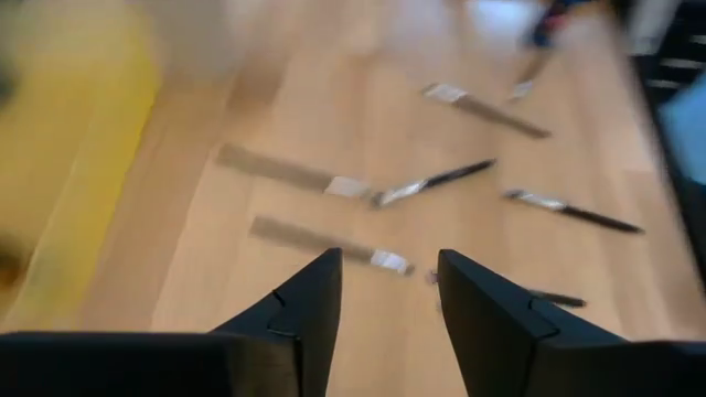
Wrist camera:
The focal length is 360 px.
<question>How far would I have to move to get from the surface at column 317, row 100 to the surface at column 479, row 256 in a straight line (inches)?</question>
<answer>8.7</answer>
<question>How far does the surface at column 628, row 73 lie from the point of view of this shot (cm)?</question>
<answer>45.3</answer>
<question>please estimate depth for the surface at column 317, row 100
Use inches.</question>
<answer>14.5</answer>
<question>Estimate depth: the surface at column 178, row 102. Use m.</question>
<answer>0.347</answer>
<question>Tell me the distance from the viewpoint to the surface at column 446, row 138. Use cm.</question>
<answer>36.7</answer>
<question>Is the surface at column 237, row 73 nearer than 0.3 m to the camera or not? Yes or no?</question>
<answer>no</answer>
